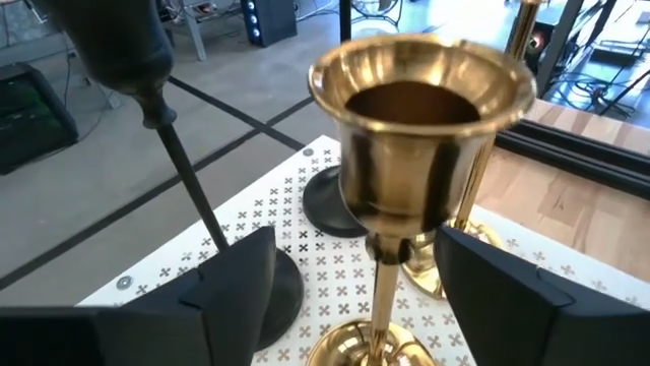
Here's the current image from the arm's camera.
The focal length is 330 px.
Vertically, in the gripper's view, how far is the gold candlestick located at 420,93 from the jaws' center line in m?
In the eye-in-hand camera, the up/down gap between the gripper's aim and the gold candlestick located at 420,93 is 0.048 meters up.
I need to line up with the gold candlestick located at 420,93. How far sideways in m?
The lateral offset of the gold candlestick located at 420,93 from the gripper fingertips is 0.017 meters right.
